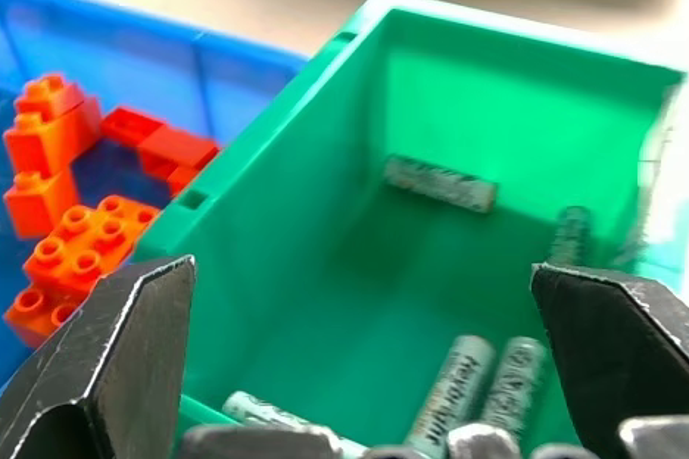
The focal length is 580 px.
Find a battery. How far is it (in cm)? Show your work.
Pixel: (451, 400)
Opposite edges: (431, 390), (470, 409)
Size in pixels = √((470 − 431)² + (409 − 390)²) = 43 px
True size ≈ 1.4 cm
Distance from the camera = focal length × true size ÷ size in pixels = 580 × 1.4 ÷ 43 = 18.9 cm
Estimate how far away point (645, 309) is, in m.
0.07
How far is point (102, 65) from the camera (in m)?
0.29
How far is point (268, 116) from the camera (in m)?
0.19
